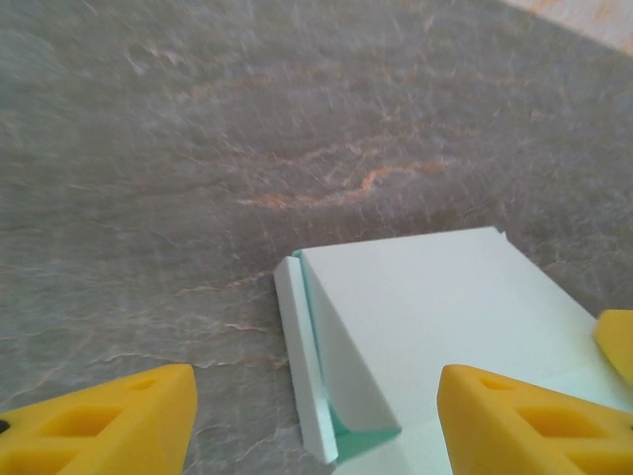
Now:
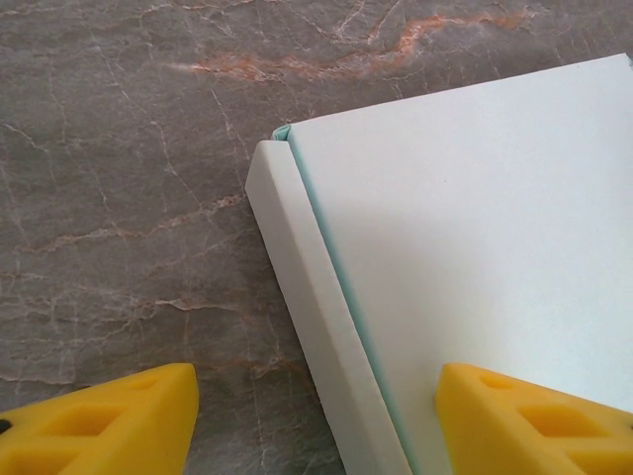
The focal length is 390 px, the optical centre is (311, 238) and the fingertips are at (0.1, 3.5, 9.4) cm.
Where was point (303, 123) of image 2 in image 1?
[309, 249]
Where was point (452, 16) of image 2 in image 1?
[395, 166]
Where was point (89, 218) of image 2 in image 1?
[195, 279]
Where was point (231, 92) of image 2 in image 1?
[267, 214]
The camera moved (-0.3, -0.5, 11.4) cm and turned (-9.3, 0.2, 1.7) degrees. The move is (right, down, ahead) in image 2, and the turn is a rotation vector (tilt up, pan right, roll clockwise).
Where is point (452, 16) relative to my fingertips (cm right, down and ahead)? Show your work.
In image 1: (395, 166)
Lens distortion: small
Corrected for the turn = (395, 166) rotated by (9.3, -0.2, -1.7) degrees = (394, 95)
Shift in y = 95 - 16 = 79 px
Pixels from centre = 95 - 238 = -143 px
Depth = (focal length * move down - pixels from centre * move ahead) / shift = (390 * (-0.5) - (-143) * 11.4) / 79 = (-195 - (-1630.2)) / 79 = 1435.2 / 79 = 18.2 cm
Right of the camera = (x - centre x) * depth / focal length = (452 - 311) * 18.2 / 390 = 6.6 cm
Down from the camera = (y - centre y) * depth / focal length = (16 - 238) * 18.2 / 390 = -10.4 cm
From the fingertips = (right, down, depth) - fingertips = (6.6, -10.4, 18.2) - (0.1, 3.5, 9.4) = (6.5, -13.9, 8.8) cm
Would closing now pinch that exact spot? no
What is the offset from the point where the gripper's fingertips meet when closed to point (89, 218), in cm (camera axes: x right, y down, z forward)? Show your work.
In image 1: (195, 279)
Lens distortion: small
Corrected for the turn = (195, 279) rotated by (9.3, -0.2, -1.7) degrees = (194, 219)
Shift in x = 194 - 89 = 105 px
Pixels from centre = 194 - 311 = -117 px
Depth = (focal length * move right - pixels from centre * move ahead) / shift = (390 * (-0.3) - (-117) * 11.4) / 105 = (-117 - (-1333.8)) / 105 = 1216.8 / 105 = 11.6 cm
Right of the camera = (x - centre x) * depth / focal length = (89 - 311) * 11.6 / 390 = -6.6 cm
Down from the camera = (y - centre y) * depth / focal length = (218 - 238) * 11.6 / 390 = -0.6 cm
From the fingertips = (right, down, depth) - fingertips = (-6.6, -0.6, 11.6) - (0.1, 3.5, 9.4) = (-6.7, -4.1, 2.2) cm
Would closing now pinch that exact spot? no
